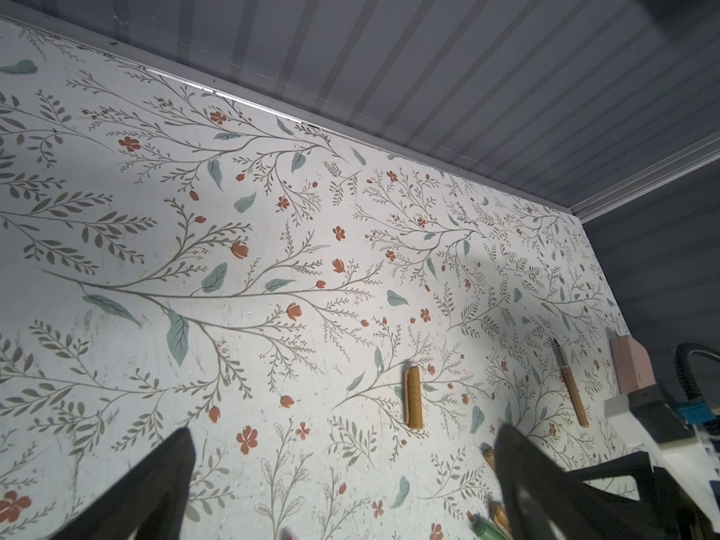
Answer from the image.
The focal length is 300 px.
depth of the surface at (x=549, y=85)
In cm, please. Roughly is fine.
It's roughly 46 cm from the lens.
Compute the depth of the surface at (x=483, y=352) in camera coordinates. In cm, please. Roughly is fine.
It's 41 cm away.
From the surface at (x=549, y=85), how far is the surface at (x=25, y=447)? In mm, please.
They're about 655 mm apart.
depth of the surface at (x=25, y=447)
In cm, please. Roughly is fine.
It's about 16 cm away.
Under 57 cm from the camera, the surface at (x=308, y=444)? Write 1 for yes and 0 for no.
1
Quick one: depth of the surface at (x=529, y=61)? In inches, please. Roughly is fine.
Roughly 17 in from the viewpoint.
